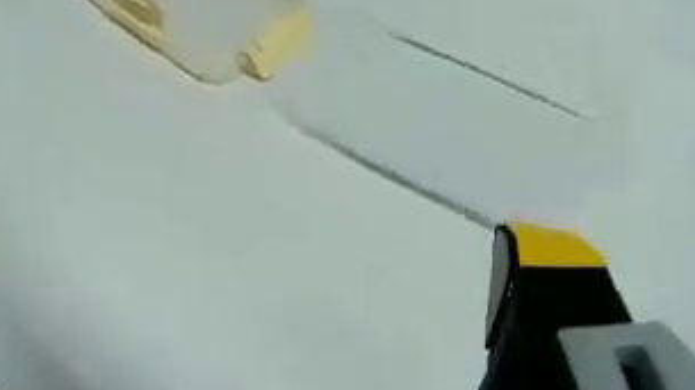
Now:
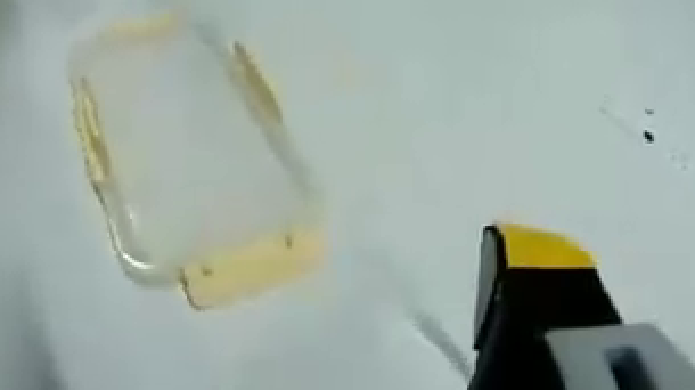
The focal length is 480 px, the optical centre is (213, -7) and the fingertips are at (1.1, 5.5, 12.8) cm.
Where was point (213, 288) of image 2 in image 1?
[267, 60]
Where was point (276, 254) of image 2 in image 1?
[292, 29]
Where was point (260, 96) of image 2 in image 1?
out of view
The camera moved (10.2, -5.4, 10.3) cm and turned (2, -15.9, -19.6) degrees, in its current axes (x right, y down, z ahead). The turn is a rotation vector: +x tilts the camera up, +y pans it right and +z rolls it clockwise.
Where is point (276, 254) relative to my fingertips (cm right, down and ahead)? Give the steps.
Match in image 1: (292, 29)
Lens distortion: too large to triangulate
Depth by eye ≈ 20.3 cm
Right of the camera ≈ 3.0 cm
Down from the camera ≈ 12.4 cm
From the fingertips = (right, down, depth) - fingertips = (3.0, 12.4, 20.3) - (1.1, 5.5, 12.8) = (1.9, 6.9, 7.5) cm
Between the fingers? no
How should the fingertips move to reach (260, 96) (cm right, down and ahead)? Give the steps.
Match in image 1: out of view, so can't triangulate
Depth by eye ≈ 27.8 cm
Right of the camera ≈ 2.8 cm
Down from the camera ≈ 6.1 cm
From the fingertips = (right, down, depth) - fingertips = (2.8, 6.1, 27.8) - (1.1, 5.5, 12.8) = (1.7, 0.6, 15.0) cm
Between the fingers? no
